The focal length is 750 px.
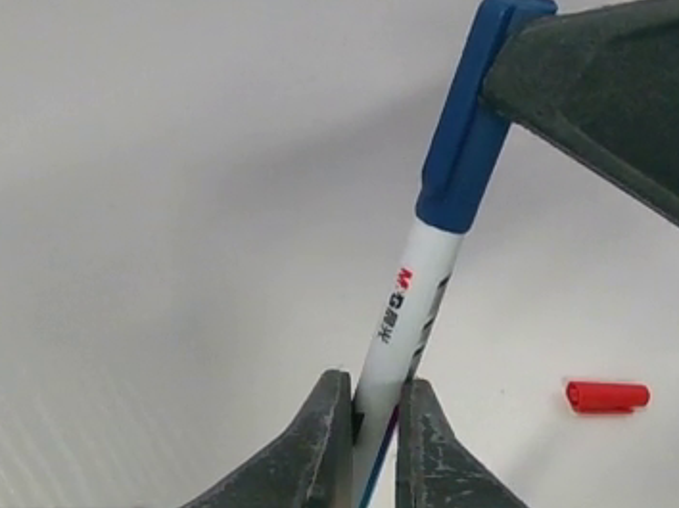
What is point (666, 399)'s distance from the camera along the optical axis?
0.352 metres

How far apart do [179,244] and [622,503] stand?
0.223 meters

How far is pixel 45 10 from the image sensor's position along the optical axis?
1.181 feet

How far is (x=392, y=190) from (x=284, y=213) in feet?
0.186

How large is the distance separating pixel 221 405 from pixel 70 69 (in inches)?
6.56

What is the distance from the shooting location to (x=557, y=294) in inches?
14.38

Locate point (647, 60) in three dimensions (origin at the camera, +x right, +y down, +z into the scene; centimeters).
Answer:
(4.7, -3.0, 11.3)

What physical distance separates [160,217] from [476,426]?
0.526 feet

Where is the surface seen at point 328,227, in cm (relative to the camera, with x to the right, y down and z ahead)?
(-0.4, -1.2, 34.5)

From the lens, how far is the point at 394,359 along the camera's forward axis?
0.137 meters

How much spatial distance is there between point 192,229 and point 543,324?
0.168 meters

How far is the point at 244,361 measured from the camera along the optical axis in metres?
0.302

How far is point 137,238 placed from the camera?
0.316m

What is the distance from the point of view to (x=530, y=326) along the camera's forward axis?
35.0cm

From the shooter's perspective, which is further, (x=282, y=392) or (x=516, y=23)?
(x=282, y=392)

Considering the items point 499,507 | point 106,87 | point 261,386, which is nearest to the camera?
point 499,507

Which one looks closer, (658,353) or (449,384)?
(449,384)

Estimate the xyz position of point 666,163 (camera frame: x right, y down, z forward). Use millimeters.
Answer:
(52, -15, 117)

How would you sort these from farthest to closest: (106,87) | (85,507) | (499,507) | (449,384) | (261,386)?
1. (106,87)
2. (449,384)
3. (261,386)
4. (85,507)
5. (499,507)

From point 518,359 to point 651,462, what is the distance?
7.9cm

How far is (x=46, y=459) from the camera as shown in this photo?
0.264 meters

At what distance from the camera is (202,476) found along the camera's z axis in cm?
27.5

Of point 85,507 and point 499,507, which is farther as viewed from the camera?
point 85,507
